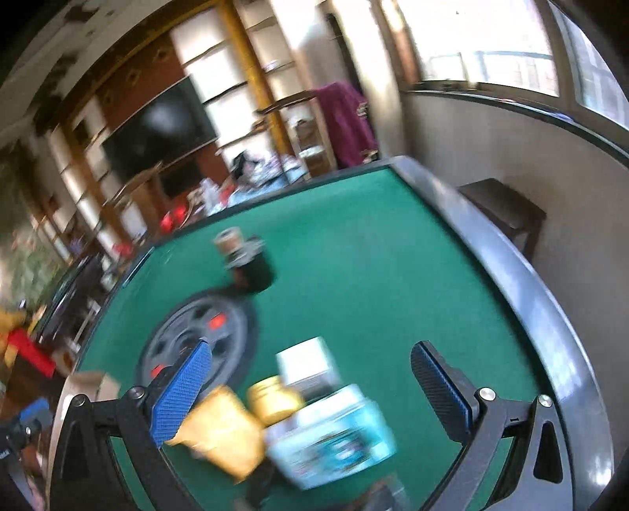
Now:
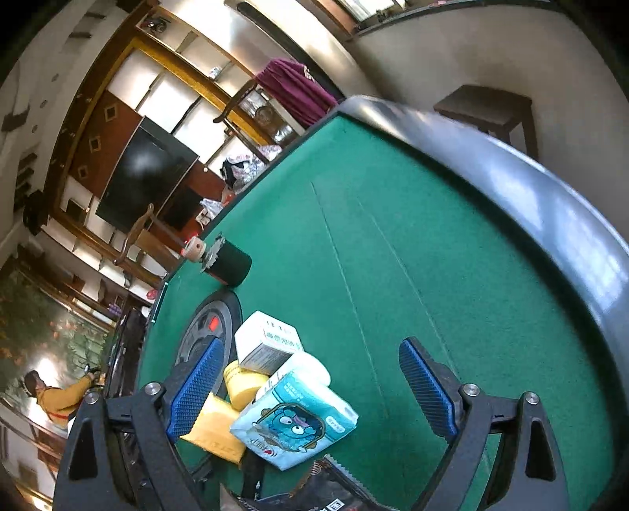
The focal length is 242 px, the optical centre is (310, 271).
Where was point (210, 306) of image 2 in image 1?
[215, 299]
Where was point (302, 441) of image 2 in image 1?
[343, 464]
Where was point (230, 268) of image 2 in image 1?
[256, 273]
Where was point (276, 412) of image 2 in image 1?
[335, 437]
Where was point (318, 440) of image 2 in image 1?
[358, 464]
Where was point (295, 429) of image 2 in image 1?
[342, 453]
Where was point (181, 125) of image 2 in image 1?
[217, 100]
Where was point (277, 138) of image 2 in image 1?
[302, 154]
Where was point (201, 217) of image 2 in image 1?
[194, 196]
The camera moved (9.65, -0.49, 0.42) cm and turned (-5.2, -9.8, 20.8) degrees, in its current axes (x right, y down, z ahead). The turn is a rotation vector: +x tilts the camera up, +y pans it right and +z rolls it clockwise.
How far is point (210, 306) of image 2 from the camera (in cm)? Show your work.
Same point in image 1: (215, 299)
Lens distortion: too large to triangulate
Depth by eye ≈ 37.8 cm
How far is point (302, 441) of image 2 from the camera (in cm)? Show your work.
Same point in image 1: (343, 464)
Lens distortion: too large to triangulate
Depth by eye ≈ 12.9 cm
